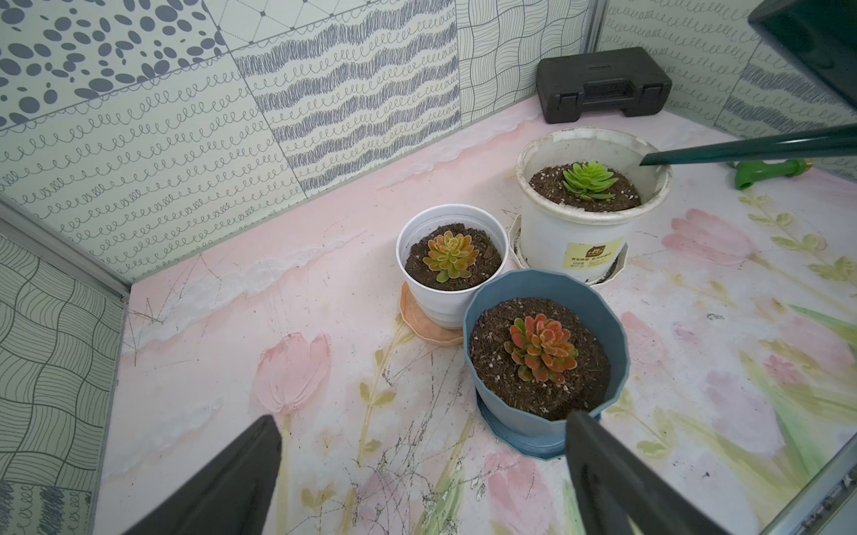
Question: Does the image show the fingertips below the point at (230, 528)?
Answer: No

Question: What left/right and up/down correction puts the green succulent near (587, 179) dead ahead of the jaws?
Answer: Right: 0.202 metres; up: 0.005 metres

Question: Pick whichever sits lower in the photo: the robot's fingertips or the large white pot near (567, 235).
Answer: The robot's fingertips

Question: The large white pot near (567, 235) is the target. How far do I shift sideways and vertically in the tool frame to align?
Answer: Right: 0.169 metres; down: 0.046 metres

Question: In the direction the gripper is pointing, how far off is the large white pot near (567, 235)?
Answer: 0.264 metres

